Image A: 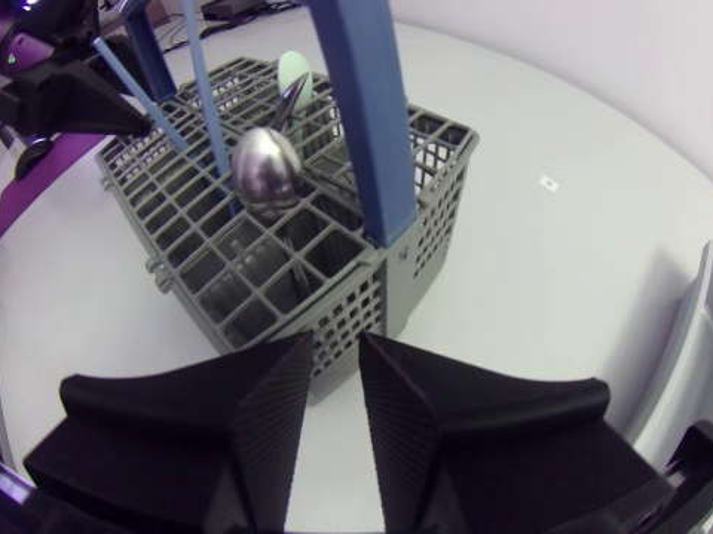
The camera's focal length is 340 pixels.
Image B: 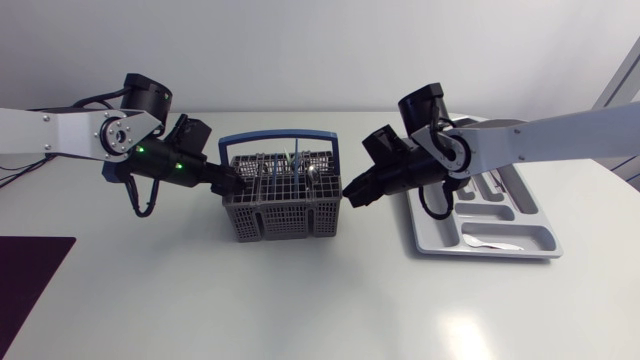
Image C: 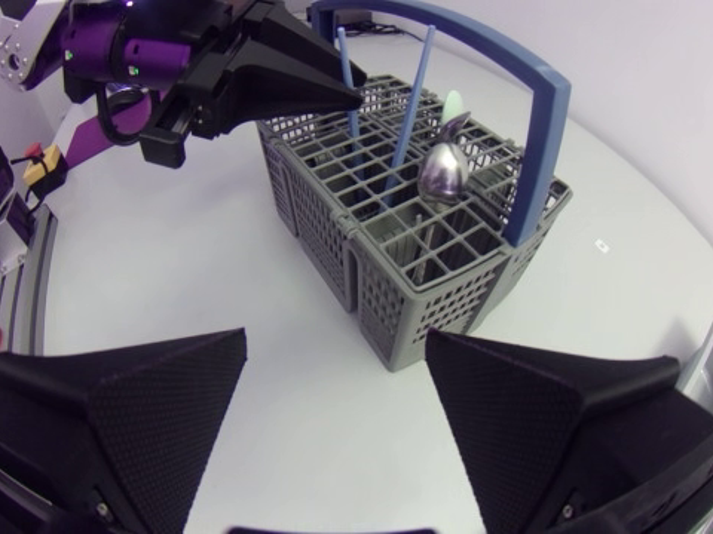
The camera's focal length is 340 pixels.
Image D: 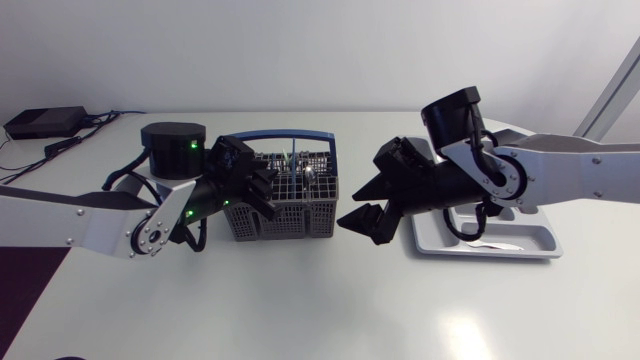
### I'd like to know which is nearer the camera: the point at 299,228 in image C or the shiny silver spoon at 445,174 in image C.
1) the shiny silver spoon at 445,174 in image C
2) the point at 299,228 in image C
1

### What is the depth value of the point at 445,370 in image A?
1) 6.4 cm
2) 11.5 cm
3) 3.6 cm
1

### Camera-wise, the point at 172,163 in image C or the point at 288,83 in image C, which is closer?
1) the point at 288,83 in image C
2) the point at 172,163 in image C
2

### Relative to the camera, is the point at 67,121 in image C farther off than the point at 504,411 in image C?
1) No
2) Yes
2

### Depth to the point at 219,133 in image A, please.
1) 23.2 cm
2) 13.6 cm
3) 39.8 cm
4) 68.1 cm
2

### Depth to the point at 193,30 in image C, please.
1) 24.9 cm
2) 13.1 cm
2

